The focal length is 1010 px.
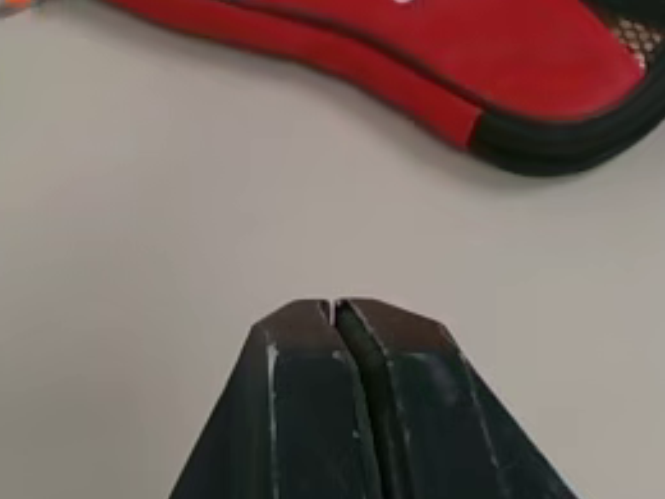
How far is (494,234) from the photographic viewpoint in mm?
286

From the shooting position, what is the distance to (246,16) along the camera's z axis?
0.322 m

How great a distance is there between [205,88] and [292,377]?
0.829 ft

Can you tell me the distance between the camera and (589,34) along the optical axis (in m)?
0.324

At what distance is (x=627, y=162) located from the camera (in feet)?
1.006

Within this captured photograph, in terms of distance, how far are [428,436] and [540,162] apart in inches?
9.29

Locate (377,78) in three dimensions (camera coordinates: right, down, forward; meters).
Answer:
(0.013, -0.053, 0.313)

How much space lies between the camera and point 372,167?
0.981ft

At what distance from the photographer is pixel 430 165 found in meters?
0.301

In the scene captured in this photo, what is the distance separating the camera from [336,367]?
0.076m

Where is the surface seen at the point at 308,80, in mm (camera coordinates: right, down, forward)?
(-8, -53, 321)

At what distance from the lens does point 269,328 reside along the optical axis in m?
0.083

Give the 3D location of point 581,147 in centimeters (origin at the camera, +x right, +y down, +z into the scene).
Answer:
(7.2, -3.0, 30.0)

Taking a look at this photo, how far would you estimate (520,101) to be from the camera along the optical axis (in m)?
0.306
